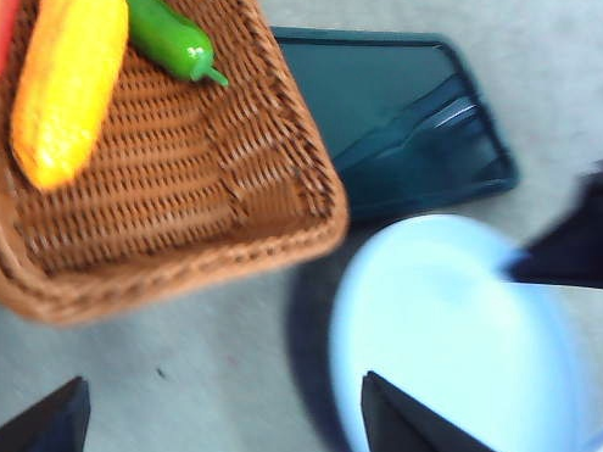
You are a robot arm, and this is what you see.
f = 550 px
**Is the target, the flat black tray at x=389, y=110, left or right of where the fingers are? Return JSON.**
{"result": "right"}

**In this wrist-cam shot, is the corn on the left or the right side of the fingers? Return JSON.**
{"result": "left"}

**Where is the plate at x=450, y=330 left-right relative to the gripper fingers, and how far, in inches? Round it. Return JSON. Positive means right.**
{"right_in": 6}

**What's the vertical misalignment between the gripper heading and the green pepper, seen in the wrist cam, in inches? Round it. Return JSON. Count down as positive.**
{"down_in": -3}

**How far away from the fingertips is the wicker basket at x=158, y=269, in inches? Round it. Return JSON.**
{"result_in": 5}

**Left or right: which way must the jaws travel to line up with the green pepper? Return JSON.**
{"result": "left"}

**camera to the green pepper distance pls
In inches, please. Round it. Return JSON.**
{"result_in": 13}

